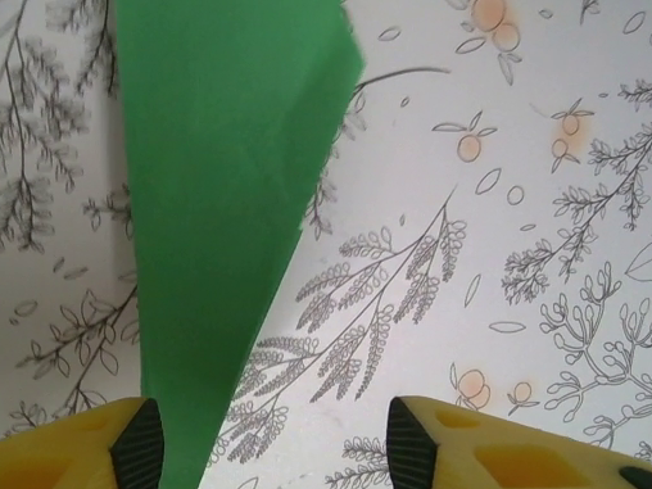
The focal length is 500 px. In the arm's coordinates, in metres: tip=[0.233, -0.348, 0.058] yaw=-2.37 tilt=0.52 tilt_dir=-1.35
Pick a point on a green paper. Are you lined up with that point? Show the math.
Green paper: pixel (239, 55)
Spot straight below the gripper: (228, 363)
Offset right in the image ≈ 0.004 m
Offset up in the image ≈ 0.081 m
Image right, in the arm's axes = (cos(yaw), sin(yaw)) = (cos(-2.37), sin(-2.37)) = (-0.717, -0.697)
Image up, in the arm's axes = (-sin(yaw), cos(yaw)) = (0.697, -0.717)
Move = offset right × image right + offset up × image up = 0.004 × (-0.717, -0.697) + 0.081 × (0.697, -0.717) = (0.054, -0.061) m
Target = tip + move = (0.233, -0.348) + (0.054, -0.061) = (0.287, -0.409) m
Distance to move = √(0.054² + (-0.061)²) = 0.081 m
Lined up (within 0.02 m)? 0.081 ≥ 0.02, so no
